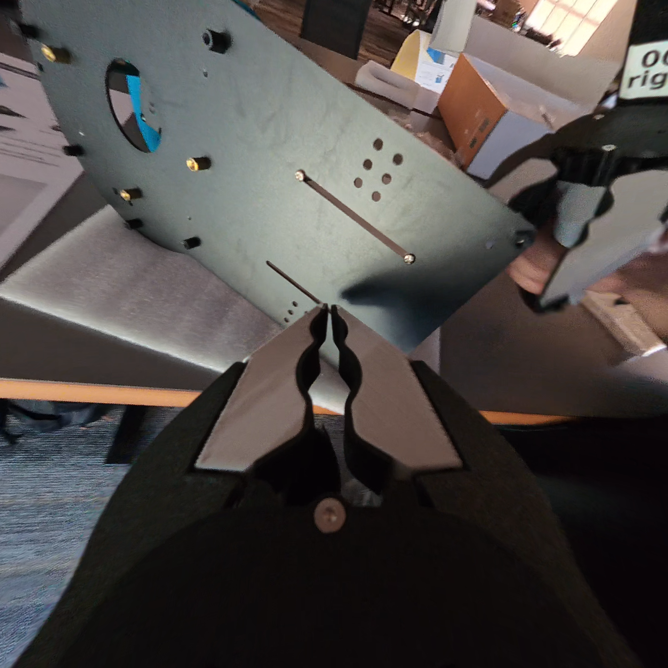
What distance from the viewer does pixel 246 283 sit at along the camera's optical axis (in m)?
0.19

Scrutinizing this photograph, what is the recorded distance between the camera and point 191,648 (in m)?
0.04

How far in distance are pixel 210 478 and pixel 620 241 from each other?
18.8 centimetres

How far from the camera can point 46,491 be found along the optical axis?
0.93 m

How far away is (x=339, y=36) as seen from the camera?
206.2cm

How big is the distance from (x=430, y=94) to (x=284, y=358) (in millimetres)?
788

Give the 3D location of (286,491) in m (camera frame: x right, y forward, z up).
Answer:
(-0.031, 0.180, -0.102)

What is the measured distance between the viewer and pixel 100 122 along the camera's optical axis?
15.6 centimetres

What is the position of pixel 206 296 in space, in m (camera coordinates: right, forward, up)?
(-0.090, 0.197, 0.026)

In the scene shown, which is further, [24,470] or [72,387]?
[24,470]

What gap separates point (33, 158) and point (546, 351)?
479mm

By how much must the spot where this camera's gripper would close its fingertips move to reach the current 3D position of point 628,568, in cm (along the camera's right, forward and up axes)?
(16.3, 0.2, -14.4)

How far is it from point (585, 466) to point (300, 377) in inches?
9.73

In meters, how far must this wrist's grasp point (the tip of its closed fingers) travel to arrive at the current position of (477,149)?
0.43

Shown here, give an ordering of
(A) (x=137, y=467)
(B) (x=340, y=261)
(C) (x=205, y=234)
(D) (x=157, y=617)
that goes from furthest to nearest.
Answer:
1. (C) (x=205, y=234)
2. (B) (x=340, y=261)
3. (A) (x=137, y=467)
4. (D) (x=157, y=617)

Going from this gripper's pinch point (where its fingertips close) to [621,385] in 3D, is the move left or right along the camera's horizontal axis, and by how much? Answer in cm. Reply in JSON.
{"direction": "right", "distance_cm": 29.1}

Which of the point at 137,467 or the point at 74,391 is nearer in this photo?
the point at 137,467

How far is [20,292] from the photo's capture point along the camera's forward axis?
164 mm

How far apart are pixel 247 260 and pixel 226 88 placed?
0.270 feet

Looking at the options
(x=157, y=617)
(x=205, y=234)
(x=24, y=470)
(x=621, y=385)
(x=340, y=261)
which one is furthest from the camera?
(x=24, y=470)

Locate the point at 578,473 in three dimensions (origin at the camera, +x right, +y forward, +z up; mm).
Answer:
(181, 208, -103)

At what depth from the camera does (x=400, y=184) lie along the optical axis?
0.368 ft

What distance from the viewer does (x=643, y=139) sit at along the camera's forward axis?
0.519 feet

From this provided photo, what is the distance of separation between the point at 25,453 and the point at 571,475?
147.2 cm

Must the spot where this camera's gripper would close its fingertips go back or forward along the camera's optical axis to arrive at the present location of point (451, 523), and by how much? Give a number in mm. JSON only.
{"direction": "back", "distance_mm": 102}

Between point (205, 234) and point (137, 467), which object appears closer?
point (137, 467)

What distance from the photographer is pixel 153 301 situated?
0.605ft
